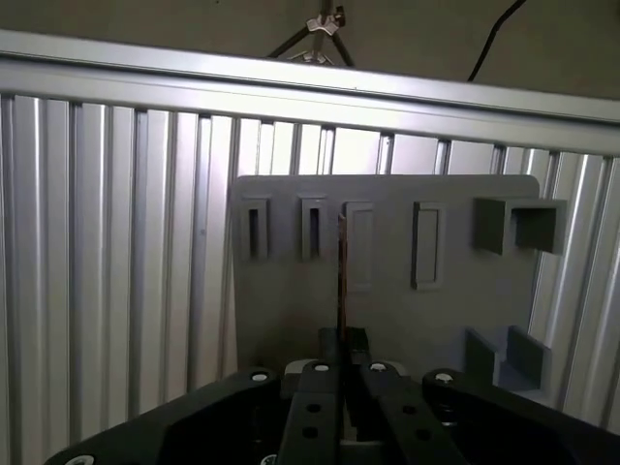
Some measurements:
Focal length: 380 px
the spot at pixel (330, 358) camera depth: 0.133 metres
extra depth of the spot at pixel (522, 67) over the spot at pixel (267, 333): 0.749 metres
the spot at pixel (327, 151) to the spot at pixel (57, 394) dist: 0.250 metres
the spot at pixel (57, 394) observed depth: 0.263 metres
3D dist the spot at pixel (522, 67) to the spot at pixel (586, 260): 0.941 metres
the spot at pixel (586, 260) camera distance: 0.276 metres
